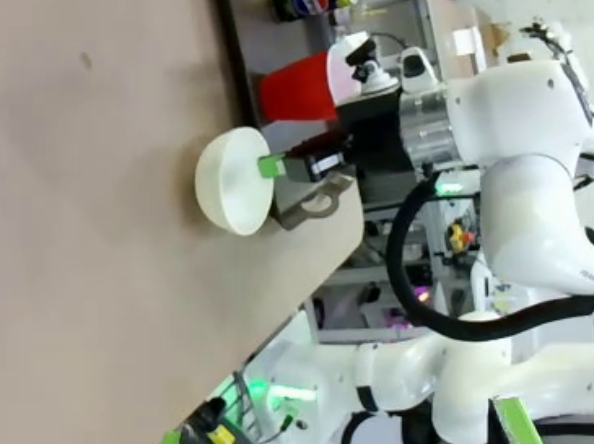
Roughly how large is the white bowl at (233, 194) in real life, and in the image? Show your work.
Actual span ≈ 10.8 cm
Edges: (235, 129), (235, 233)
Apparent span = 233 - 129 = 104 px
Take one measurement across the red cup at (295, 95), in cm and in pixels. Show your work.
Actual span ≈ 7.2 cm
Edges: (291, 63), (299, 120)
Apparent span = √((299 - 291)² + (120 - 63)²) = 58 px
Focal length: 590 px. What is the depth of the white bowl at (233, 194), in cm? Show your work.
Distance = focal length × actual span / apparent span = 590 × 10.8 / 104 = 61.3 cm
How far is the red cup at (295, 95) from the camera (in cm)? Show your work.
Distance = focal length × actual span / apparent span = 590 × 7.2 / 58 = 73.2 cm
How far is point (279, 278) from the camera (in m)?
0.76
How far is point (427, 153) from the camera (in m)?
0.56
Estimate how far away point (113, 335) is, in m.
0.48
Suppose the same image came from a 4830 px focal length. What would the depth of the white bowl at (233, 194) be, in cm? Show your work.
Distance = focal length × actual span / apparent span = 4830 × 10.8 / 104 = 501.6 cm
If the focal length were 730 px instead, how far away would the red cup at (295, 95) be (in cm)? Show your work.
Distance = focal length × actual span / apparent span = 730 × 7.2 / 58 = 90.6 cm
